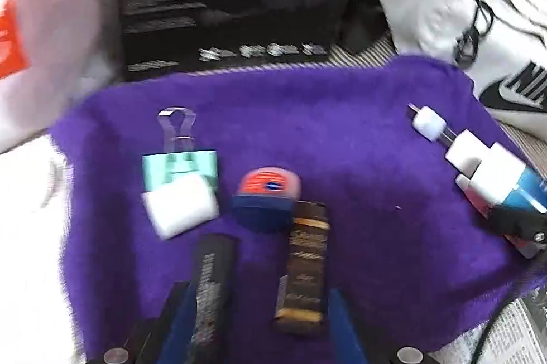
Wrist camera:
1. If the wrist camera rolled 180 degrees about its lens axis, on which side of the blue-and-white bottle located at (518, 195) would the black tube located at (211, 295) appear, left or right?
right
2. If a crop mistakenly cut the blue-and-white bottle located at (518, 195) out of the photo, which half was removed, left or right?
right
3. If the brown tube located at (303, 268) tows the black tube located at (211, 295) behind it, which way is the pair heading in the image, left or right?
right
